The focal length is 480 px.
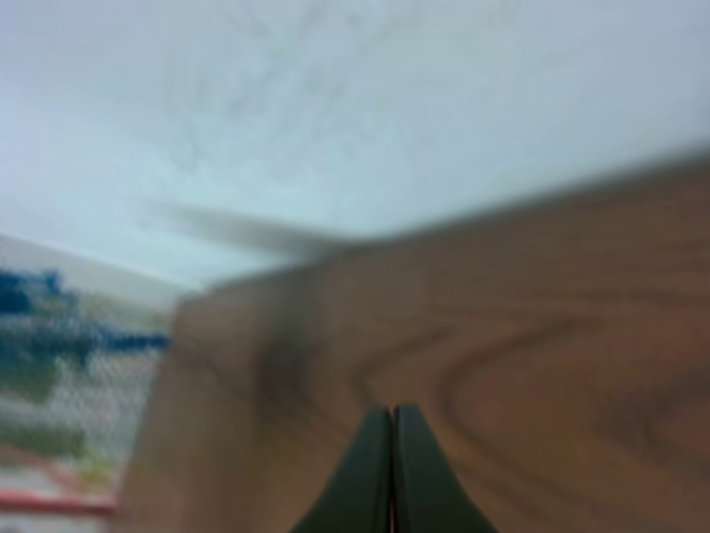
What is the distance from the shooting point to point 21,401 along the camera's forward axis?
2.825 ft

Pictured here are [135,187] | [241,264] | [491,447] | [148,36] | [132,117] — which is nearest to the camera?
[491,447]

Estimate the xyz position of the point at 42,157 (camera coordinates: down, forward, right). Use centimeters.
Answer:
(-11.2, 50.9, -32.0)

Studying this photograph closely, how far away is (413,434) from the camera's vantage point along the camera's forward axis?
80mm

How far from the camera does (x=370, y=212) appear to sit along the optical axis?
0.363m

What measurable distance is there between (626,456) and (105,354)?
0.942m

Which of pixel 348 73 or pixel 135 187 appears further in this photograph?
pixel 135 187

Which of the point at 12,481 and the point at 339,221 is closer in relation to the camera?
the point at 339,221

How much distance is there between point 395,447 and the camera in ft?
0.248

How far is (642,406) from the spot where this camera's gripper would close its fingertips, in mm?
138

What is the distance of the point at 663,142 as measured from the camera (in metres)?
0.200

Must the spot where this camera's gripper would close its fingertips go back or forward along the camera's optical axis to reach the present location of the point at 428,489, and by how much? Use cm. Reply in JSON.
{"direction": "back", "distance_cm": 3.1}

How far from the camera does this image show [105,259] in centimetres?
92.0

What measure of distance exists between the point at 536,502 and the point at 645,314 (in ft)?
0.309

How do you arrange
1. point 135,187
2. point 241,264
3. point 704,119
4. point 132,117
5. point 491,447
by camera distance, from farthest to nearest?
1. point 241,264
2. point 135,187
3. point 132,117
4. point 491,447
5. point 704,119

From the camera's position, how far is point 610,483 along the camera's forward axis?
18.1 cm

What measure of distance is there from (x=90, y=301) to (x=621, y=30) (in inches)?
37.95

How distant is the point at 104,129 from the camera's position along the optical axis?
393 millimetres

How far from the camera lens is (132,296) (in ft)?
3.128

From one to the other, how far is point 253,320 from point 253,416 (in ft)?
0.424

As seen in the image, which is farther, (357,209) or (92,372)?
(92,372)

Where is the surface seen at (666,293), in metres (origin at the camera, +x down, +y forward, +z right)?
(0.011, 0.185, 0.126)

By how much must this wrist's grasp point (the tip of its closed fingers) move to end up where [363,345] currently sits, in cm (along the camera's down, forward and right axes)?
(2.5, 26.7, 0.1)

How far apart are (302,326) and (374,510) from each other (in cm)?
40.6

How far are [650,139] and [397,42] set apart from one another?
0.119 meters

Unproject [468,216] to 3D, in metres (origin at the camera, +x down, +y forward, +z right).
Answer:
(-0.032, 0.307, 0.073)

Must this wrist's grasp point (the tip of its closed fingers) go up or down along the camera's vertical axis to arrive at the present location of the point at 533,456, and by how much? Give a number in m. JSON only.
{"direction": "down", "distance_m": 0.052}
